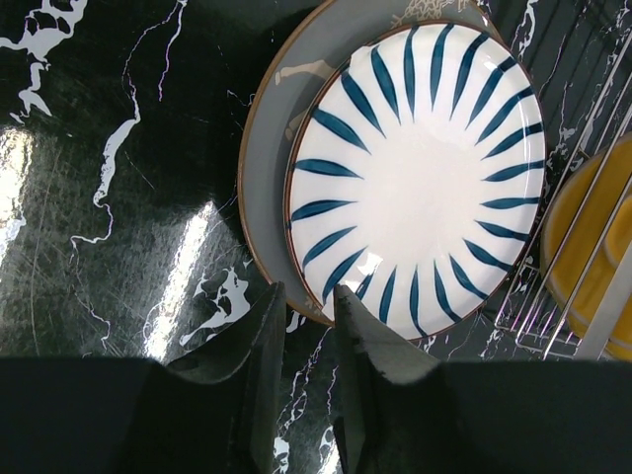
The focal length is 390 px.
Someone sees this photo directly on a screen. Which half, right or left, should they look at to find the part of the striped plate located at (x=416, y=177)?
A. left B. right
B. right
If the camera pans right, will the striped plate located at (x=416, y=177) drift toward the middle of the frame?
A. yes B. no
A. yes
